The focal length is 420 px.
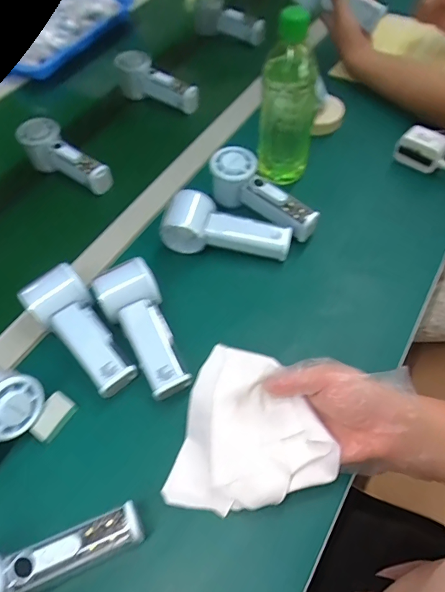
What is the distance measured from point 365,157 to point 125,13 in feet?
1.888

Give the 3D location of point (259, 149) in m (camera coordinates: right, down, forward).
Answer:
(0.051, -0.201, 0.570)

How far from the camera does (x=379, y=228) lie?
2.676 feet

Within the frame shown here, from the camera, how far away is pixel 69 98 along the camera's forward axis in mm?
784

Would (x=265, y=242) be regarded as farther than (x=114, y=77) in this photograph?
No

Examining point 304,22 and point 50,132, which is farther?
point 50,132

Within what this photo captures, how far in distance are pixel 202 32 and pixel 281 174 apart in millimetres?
460

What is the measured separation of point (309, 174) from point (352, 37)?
0.743 ft

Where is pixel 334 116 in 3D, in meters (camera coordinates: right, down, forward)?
(0.173, -0.276, 0.641)

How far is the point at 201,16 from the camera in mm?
814

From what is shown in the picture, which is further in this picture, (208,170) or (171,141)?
(171,141)

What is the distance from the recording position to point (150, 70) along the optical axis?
2.235 ft

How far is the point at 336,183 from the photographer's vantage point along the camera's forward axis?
2.474ft

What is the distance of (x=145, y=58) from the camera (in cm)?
69.7

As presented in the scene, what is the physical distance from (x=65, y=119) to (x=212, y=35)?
338 mm

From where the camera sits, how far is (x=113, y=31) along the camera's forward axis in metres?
0.855

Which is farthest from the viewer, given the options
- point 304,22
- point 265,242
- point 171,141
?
point 171,141

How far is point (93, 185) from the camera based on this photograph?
59.4 centimetres

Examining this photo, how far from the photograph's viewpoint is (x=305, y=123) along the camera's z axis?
0.551 metres

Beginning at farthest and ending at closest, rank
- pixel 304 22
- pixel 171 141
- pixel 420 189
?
pixel 171 141 → pixel 420 189 → pixel 304 22

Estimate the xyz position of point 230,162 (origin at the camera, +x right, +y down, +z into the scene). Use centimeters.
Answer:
(1.0, -16.8, 52.5)

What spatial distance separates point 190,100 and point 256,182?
0.780 ft

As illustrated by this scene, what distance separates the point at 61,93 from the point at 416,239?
2.448ft
